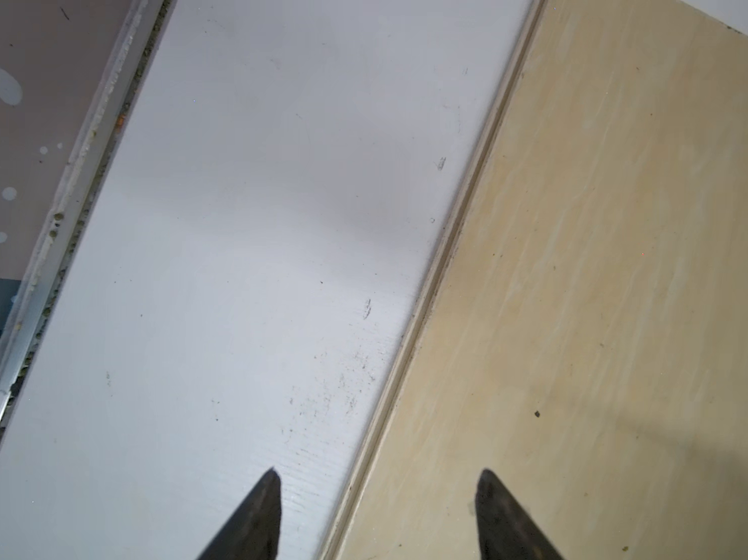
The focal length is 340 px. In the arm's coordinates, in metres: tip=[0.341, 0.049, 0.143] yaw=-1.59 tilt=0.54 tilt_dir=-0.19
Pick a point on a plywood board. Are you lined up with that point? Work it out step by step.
Plywood board: at (635, 360)
Spot straight below the gripper: (357, 388)
Gap right in the image ≈ 0.184 m
Gap up in the image ≈ 0.016 m
Image right, in the arm's axes = (cos(yaw), sin(yaw)) = (cos(-1.59), sin(-1.59)) = (-0.019, -1.000)
Image up, in the arm's axes = (-sin(yaw), cos(yaw)) = (1.000, -0.019)
Move = gap right * image right + gap up * image up = 0.184 * (-0.019, -1.000) + 0.016 * (1.000, -0.019) = (0.013, -0.184) m
New position = tip + move = (0.341, 0.049) + (0.013, -0.184) = (0.354, -0.135) m
Distance to move = sqrt(0.013^2 + (-0.184)^2) = 0.184 m
Lined up (within 0.02 m)? 0.184 >= 0.02, so no
